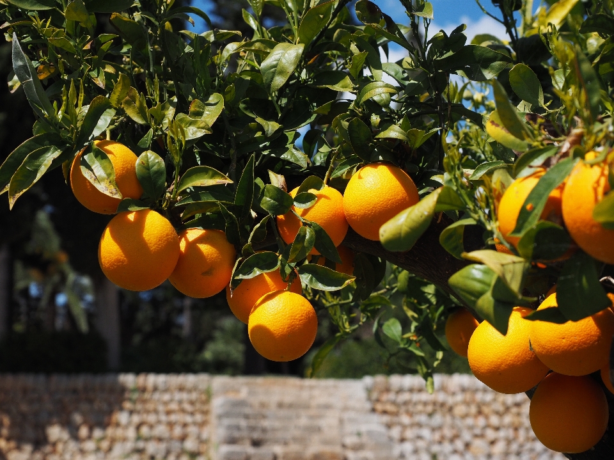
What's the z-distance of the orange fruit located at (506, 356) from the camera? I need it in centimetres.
80.7cm
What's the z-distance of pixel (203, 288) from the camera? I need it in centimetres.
87.9cm
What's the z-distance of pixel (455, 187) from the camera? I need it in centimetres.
74.9cm
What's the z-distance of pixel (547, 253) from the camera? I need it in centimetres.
69.4cm
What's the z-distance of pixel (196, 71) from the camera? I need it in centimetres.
95.1cm
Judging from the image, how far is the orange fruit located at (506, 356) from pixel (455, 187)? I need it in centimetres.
17.5cm
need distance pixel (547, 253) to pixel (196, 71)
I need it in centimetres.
45.0cm
